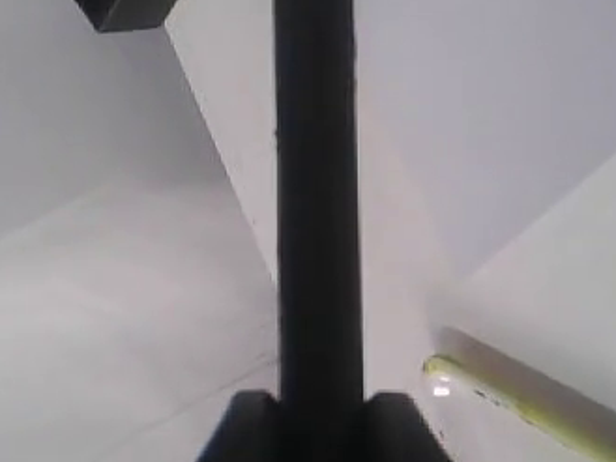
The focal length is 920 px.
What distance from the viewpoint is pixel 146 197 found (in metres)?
0.611

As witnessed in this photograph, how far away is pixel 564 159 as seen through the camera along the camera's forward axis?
9.20 inches

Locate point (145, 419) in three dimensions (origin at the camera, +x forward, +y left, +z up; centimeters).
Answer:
(64.9, 11.4, -13.2)

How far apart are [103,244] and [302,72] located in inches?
20.79

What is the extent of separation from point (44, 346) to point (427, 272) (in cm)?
35.0

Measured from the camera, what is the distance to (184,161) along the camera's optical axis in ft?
2.009

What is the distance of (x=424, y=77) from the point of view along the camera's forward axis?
0.287m

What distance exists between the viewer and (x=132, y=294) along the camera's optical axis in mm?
628

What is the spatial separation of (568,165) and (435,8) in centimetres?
6.2

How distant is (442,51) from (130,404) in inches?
17.56

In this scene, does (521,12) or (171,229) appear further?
(171,229)

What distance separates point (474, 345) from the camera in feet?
1.122

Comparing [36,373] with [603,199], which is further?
[36,373]

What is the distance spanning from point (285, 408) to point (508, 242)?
191 millimetres

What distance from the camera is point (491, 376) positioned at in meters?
0.324

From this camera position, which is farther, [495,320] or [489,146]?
[495,320]

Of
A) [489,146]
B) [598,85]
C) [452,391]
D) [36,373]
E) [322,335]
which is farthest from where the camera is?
[36,373]

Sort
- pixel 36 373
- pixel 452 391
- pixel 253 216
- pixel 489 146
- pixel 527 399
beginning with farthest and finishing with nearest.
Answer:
pixel 36 373, pixel 253 216, pixel 452 391, pixel 527 399, pixel 489 146

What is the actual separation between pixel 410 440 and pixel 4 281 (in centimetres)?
53.8

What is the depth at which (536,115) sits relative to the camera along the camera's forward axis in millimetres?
237

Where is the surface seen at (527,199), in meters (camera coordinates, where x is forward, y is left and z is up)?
(0.259, -0.062, 0.009)

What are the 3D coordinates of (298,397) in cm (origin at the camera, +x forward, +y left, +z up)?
(10.0, 0.1, -1.8)

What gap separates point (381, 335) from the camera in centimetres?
44.9
